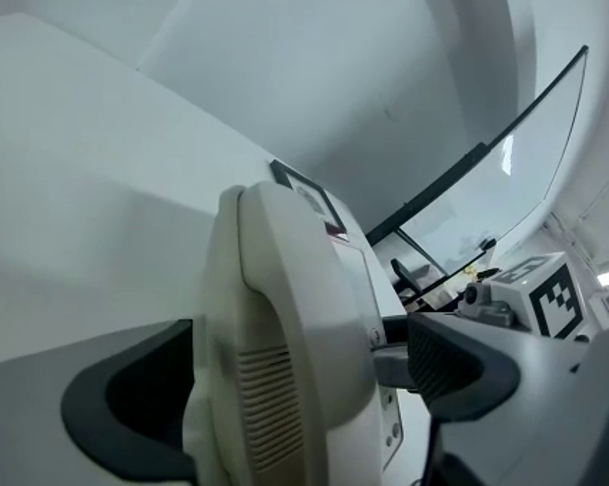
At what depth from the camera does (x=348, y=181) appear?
795 mm

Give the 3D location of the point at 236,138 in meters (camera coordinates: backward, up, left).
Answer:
(-0.327, 0.174, 0.116)

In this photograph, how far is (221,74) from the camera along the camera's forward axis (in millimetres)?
390

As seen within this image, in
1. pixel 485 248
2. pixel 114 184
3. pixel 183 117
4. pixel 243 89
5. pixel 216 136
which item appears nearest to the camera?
pixel 114 184

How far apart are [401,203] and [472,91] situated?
0.584 meters

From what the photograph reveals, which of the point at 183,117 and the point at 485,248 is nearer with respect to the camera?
the point at 183,117

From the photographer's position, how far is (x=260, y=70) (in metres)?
0.409

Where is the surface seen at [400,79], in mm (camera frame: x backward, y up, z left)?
(-501, 482, -290)

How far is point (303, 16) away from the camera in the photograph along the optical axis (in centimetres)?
32.6

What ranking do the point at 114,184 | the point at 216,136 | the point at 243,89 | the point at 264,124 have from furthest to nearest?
the point at 264,124 → the point at 243,89 → the point at 216,136 → the point at 114,184

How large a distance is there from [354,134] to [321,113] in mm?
143

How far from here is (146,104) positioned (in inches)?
7.74

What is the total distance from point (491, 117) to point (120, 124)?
1235mm

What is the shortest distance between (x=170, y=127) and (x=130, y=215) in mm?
152

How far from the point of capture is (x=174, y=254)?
5.69 inches

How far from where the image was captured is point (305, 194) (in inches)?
14.91

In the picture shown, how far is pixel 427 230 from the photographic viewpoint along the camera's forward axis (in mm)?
643

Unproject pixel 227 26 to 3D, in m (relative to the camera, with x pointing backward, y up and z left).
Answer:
(-0.306, 0.452, 0.165)

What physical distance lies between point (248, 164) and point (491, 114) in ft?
3.534

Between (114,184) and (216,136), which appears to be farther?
(216,136)

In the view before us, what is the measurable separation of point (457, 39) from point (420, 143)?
39.4 cm

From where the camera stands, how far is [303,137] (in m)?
0.595
